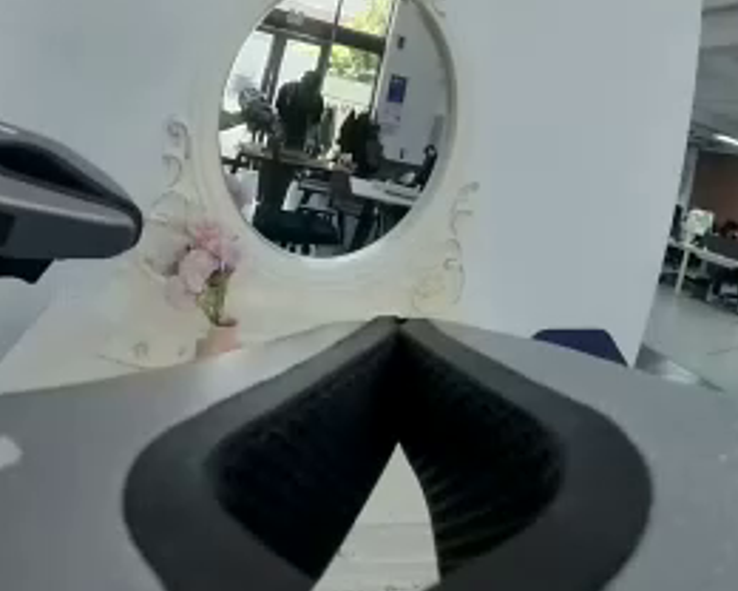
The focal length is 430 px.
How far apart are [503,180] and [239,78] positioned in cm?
59.0

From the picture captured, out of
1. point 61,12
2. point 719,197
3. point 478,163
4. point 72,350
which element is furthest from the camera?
point 719,197

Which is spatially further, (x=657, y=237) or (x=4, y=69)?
(x=657, y=237)

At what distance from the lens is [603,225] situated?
1031mm

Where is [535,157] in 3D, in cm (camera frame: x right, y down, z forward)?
(37.6, -29.0, 89.1)

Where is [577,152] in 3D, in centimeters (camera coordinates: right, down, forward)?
(50.2, -31.3, 91.8)

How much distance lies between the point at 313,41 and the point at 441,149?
33.7cm

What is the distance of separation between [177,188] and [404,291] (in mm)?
489

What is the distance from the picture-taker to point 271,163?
0.770 meters

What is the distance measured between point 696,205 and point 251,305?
6487 millimetres

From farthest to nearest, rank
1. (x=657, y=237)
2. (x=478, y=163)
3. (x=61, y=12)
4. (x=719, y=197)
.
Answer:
1. (x=719, y=197)
2. (x=657, y=237)
3. (x=478, y=163)
4. (x=61, y=12)

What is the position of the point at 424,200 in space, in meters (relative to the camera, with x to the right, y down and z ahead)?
(0.112, -0.187, 0.857)

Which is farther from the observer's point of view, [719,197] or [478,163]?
[719,197]

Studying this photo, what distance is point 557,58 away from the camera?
0.804 meters

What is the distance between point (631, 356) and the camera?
1.269m

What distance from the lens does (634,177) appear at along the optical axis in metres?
1.007

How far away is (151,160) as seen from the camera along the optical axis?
686mm

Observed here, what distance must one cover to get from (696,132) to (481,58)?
543.4 cm

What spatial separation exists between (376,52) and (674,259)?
5795 mm

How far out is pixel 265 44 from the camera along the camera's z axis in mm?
666

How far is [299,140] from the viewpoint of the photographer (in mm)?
769

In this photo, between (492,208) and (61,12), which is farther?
(492,208)

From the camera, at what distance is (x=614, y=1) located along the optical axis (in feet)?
2.571
